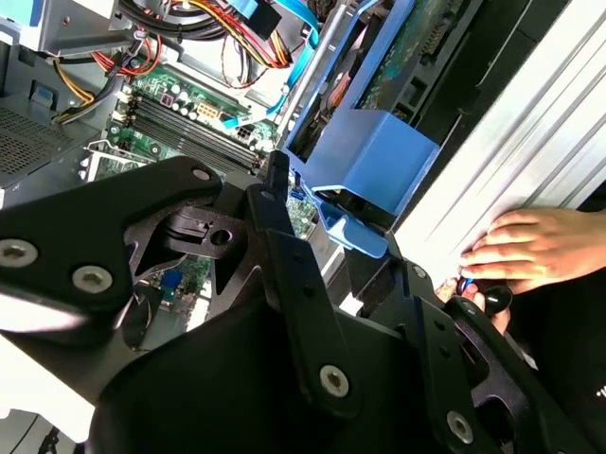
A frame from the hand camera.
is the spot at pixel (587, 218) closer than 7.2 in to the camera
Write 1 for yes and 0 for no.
0

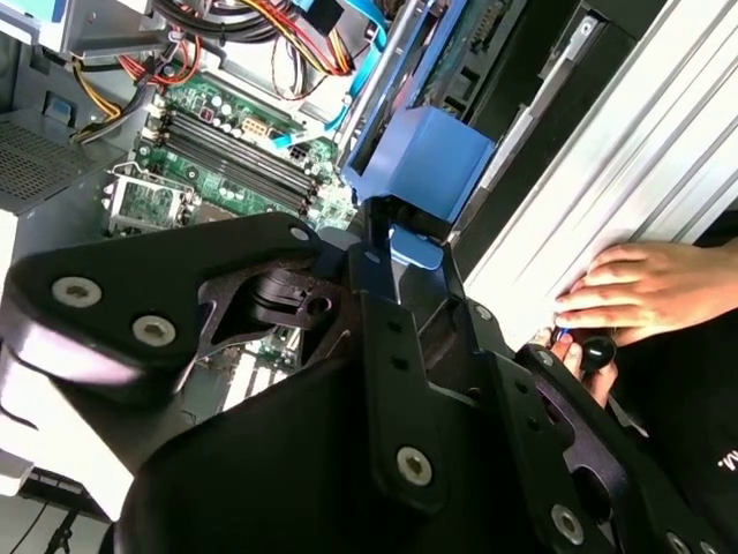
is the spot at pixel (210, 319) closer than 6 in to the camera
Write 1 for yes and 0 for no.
1

